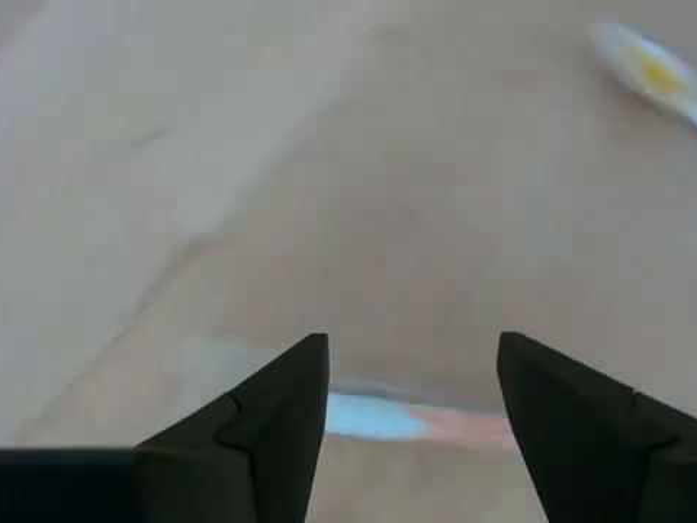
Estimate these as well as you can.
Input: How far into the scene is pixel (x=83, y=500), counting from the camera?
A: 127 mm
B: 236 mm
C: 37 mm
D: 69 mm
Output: C: 37 mm
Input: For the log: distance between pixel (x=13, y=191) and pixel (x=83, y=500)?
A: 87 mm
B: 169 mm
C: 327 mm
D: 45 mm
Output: B: 169 mm
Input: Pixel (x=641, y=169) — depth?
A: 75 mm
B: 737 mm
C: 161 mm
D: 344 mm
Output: C: 161 mm
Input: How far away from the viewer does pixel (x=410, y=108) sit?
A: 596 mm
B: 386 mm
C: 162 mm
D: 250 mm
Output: C: 162 mm
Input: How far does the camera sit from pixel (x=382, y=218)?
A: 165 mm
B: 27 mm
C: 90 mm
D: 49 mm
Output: A: 165 mm
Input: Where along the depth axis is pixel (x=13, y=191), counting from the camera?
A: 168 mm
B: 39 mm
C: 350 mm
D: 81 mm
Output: A: 168 mm
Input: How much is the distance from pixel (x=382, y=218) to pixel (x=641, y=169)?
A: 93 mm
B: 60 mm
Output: A: 93 mm
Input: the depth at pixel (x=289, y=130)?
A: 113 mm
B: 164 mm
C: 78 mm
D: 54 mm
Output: B: 164 mm
